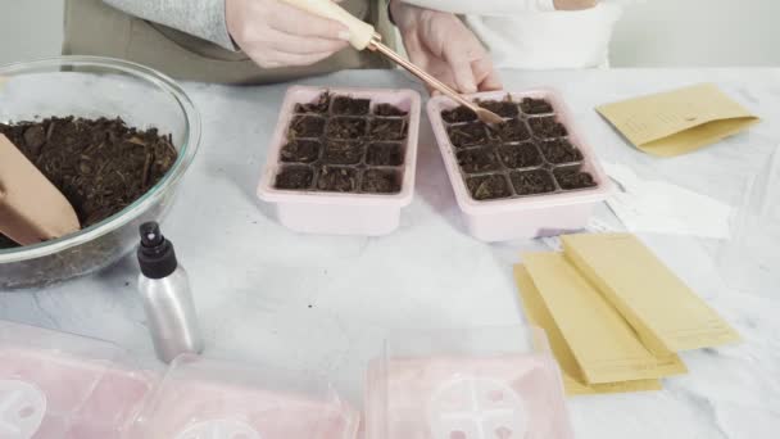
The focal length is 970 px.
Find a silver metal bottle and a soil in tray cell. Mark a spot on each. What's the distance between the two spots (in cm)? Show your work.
Silver metal bottle: at (166, 297), depth ~ 78.0 cm
Soil in tray cell: at (488, 188), depth ~ 93.5 cm
Difference in the image plane ~ 29.0 cm
Depth difference = 93.5 - 78.0 = 15.5 cm
Total distance = sqrt(difference in the image plane**2 + depth difference**2) = sqrt(29.0**2 + 15.5**2) = 32.9 cm
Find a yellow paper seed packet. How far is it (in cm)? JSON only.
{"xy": [647, 293], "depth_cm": 86.8}
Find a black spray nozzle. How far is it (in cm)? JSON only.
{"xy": [155, 252], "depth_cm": 74.5}
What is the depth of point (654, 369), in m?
0.822
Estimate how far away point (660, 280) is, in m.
0.883
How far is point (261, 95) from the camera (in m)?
1.137
